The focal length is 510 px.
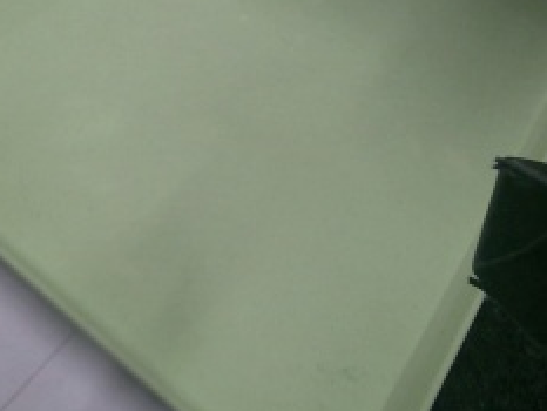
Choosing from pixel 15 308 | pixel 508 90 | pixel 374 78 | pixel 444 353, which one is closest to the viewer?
pixel 15 308

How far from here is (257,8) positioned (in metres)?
0.277

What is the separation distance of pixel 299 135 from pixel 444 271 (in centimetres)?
8.6

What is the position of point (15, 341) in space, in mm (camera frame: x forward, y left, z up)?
(163, 89, -47)

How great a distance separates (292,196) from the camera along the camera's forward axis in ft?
0.733

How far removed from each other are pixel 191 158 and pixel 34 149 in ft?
0.217

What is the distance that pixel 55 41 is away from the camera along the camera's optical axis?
0.228m

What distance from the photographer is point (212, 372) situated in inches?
6.92

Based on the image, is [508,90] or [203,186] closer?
[203,186]

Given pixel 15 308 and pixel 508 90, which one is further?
pixel 508 90

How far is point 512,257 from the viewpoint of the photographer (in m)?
0.085

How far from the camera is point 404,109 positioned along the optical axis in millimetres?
269

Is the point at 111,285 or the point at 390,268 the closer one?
the point at 111,285

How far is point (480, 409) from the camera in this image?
217 millimetres

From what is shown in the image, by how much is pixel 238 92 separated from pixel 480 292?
13.5cm

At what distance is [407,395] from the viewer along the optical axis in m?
0.192

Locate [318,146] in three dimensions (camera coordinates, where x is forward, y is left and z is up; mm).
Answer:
(241, -19, 27)

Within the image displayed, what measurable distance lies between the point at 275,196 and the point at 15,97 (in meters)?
0.121

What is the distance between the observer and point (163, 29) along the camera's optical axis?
0.251m

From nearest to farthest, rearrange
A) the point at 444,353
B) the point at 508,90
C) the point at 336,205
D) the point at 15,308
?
the point at 15,308 < the point at 444,353 < the point at 336,205 < the point at 508,90

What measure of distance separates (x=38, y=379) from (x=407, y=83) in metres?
0.225

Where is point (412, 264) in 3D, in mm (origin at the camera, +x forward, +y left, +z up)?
(224, -56, -25)

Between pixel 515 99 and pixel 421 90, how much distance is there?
55 mm
